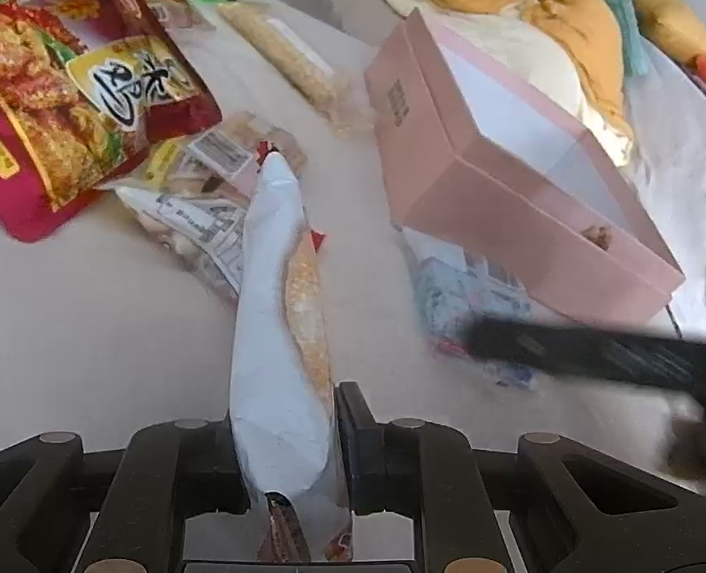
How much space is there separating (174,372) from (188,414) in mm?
14

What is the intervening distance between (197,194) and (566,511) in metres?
0.162

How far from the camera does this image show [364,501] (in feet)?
0.321

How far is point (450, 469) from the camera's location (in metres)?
0.088

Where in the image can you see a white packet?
(284, 331)

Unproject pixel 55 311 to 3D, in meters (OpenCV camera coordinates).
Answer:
(-0.085, 0.008, 0.161)

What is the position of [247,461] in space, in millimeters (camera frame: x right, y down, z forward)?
(-16, 28, 94)

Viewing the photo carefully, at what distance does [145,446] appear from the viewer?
89 mm

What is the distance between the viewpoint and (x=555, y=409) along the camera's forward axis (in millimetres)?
292

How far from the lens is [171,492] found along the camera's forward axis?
0.253ft

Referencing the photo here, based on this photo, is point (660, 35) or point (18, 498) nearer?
point (18, 498)

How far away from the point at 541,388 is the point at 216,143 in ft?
0.644

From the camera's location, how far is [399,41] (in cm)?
40.2

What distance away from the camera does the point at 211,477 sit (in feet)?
0.297

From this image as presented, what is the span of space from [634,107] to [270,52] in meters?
1.027

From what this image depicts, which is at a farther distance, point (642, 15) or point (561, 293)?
point (642, 15)

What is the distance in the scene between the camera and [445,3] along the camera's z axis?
3.195 feet
